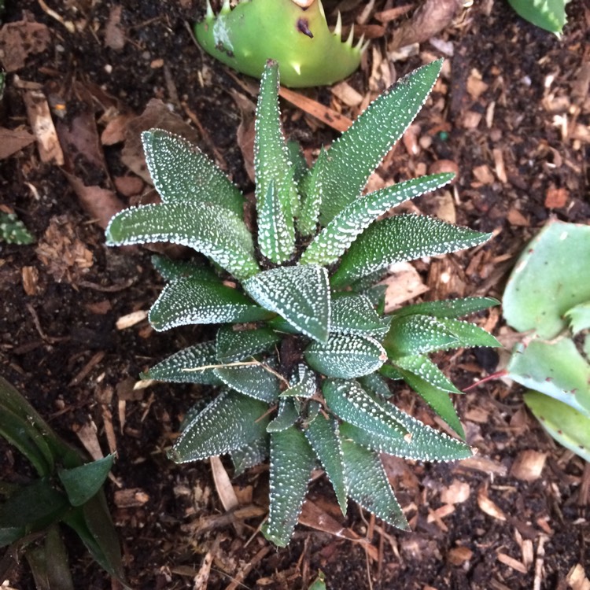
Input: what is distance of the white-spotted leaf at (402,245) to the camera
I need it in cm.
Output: 27.1
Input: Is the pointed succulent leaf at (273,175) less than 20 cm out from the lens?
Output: no
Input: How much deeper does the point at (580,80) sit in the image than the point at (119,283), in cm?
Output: 5.4
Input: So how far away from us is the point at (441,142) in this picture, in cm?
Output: 36.4
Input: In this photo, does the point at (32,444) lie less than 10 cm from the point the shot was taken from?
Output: no
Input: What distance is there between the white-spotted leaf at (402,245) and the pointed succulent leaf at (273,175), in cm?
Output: 4.7
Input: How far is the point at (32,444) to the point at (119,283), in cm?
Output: 6.8
